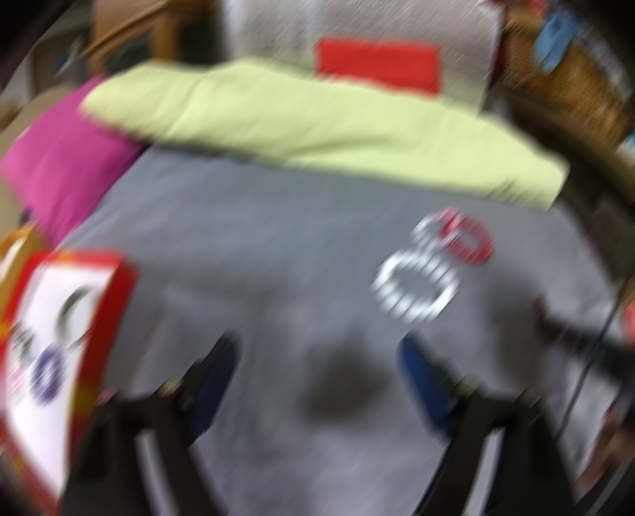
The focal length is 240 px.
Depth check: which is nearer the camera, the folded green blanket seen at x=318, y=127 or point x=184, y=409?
point x=184, y=409
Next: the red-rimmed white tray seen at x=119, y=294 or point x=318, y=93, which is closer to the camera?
red-rimmed white tray seen at x=119, y=294
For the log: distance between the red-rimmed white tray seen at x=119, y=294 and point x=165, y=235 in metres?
0.088
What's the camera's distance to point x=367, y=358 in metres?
0.155
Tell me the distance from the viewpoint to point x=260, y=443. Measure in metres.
0.116
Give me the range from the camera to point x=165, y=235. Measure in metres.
0.220
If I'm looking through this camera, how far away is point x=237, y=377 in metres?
0.143
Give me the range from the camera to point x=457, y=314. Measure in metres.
0.175
